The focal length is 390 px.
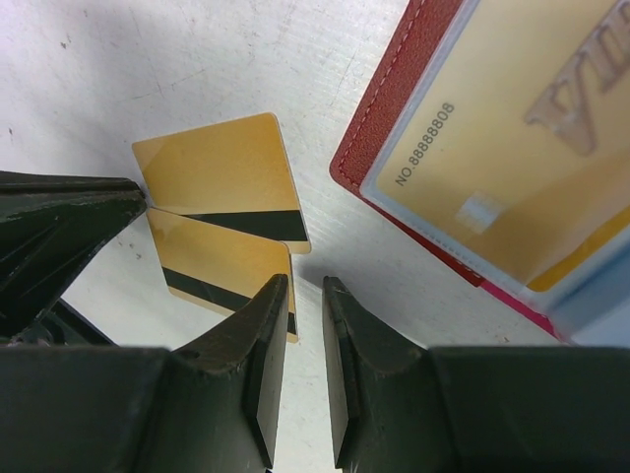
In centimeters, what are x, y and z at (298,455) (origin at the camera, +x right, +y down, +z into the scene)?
(-0.8, 12.9, 22.5)

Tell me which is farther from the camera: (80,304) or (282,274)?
(80,304)

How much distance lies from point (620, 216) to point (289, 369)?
15.0cm

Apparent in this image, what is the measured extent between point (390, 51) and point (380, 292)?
0.08 m

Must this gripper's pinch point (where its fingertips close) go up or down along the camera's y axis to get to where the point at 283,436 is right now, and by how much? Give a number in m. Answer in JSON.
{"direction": "down", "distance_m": 0.098}

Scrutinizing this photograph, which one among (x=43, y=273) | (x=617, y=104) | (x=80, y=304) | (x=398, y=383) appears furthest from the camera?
(x=80, y=304)

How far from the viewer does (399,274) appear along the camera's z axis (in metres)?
0.13

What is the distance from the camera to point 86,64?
169mm

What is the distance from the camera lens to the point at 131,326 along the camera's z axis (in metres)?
0.27

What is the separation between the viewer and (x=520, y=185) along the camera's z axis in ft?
0.30

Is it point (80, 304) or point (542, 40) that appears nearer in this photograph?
point (542, 40)

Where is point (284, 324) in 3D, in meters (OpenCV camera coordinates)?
(-0.010, 0.031, 0.133)

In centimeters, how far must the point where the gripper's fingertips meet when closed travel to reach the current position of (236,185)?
4.7

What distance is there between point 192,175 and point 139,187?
3.9cm

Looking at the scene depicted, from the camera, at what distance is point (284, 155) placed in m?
0.13

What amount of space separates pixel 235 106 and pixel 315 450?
0.18 meters

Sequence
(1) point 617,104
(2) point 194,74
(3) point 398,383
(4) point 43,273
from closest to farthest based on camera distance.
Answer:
(3) point 398,383, (1) point 617,104, (2) point 194,74, (4) point 43,273

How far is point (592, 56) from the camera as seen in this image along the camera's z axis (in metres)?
0.07

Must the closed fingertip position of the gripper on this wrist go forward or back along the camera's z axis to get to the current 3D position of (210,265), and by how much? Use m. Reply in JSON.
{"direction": "forward", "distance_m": 0.037}

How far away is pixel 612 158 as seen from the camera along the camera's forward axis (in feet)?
0.26

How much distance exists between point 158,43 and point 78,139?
88mm

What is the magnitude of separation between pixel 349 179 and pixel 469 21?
0.174ft

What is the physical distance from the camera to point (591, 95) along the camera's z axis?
0.08 meters

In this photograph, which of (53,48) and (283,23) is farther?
(53,48)

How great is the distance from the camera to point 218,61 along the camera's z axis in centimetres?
13.2

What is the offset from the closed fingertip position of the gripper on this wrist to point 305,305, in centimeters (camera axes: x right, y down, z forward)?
(0.0, 1.1, 1.4)

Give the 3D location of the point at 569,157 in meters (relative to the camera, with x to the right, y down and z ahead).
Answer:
(0.056, -0.017, 0.084)
